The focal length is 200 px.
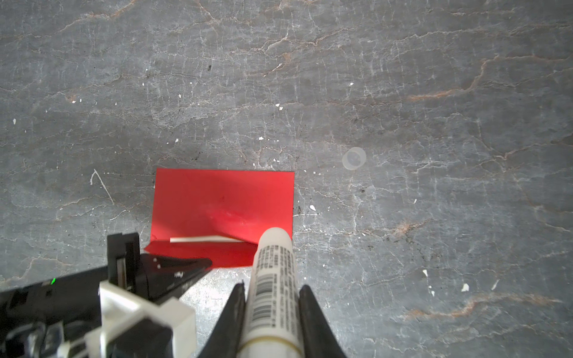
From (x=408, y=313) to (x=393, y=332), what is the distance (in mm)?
31

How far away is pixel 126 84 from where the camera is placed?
0.35 metres

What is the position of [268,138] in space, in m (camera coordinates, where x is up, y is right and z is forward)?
(0.058, -0.009, 0.302)

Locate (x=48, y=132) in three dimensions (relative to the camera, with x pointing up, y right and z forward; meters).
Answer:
(0.080, -0.407, 0.361)

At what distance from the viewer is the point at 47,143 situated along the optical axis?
0.36m

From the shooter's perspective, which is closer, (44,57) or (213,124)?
(213,124)

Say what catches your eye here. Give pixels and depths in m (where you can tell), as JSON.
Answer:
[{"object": "clear plastic cap", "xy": [353, 158]}, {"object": "letter", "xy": [202, 239], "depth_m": 0.301}, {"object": "white glue stick", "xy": [274, 273], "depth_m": 0.097}]

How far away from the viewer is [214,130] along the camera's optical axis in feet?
1.04

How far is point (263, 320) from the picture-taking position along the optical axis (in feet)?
0.23

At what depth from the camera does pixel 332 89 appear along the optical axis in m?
0.30

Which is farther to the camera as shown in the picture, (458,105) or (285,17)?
(285,17)

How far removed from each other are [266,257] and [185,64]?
344 millimetres

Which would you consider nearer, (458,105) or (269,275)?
(269,275)

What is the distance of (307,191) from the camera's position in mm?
288

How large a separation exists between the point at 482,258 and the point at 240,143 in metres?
0.35

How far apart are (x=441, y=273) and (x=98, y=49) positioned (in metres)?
0.64

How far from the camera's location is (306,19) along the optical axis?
1.018 ft

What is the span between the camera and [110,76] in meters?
0.35
